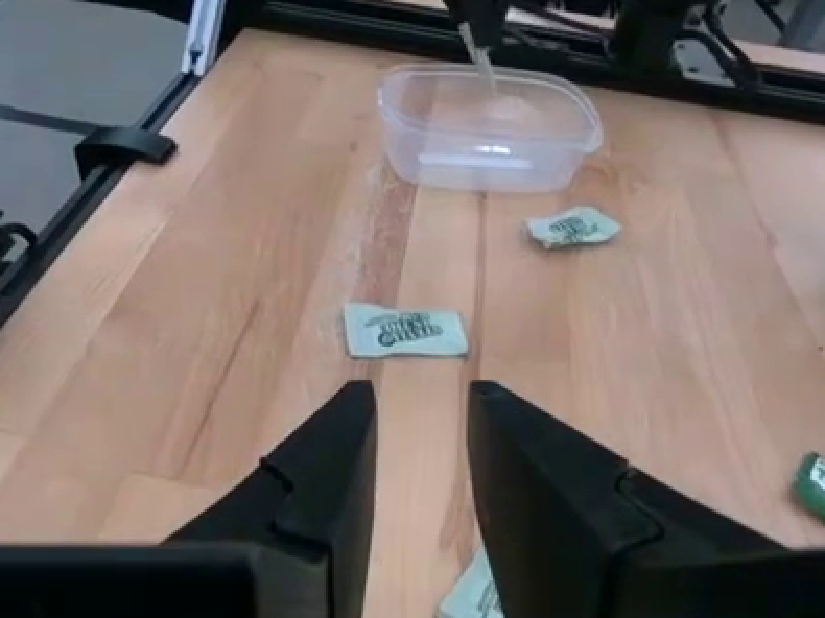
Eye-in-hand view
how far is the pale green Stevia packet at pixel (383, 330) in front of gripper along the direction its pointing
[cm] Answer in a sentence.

In the gripper's forward direction, the gap from the tips to the pale green Stevia packet at pixel (383, 330) measures 21.9 cm.

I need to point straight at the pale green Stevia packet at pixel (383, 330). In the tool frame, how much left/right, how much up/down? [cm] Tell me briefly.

Shift 0.6 cm to the right and 8.5 cm down.

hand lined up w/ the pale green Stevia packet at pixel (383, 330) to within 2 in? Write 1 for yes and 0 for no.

0

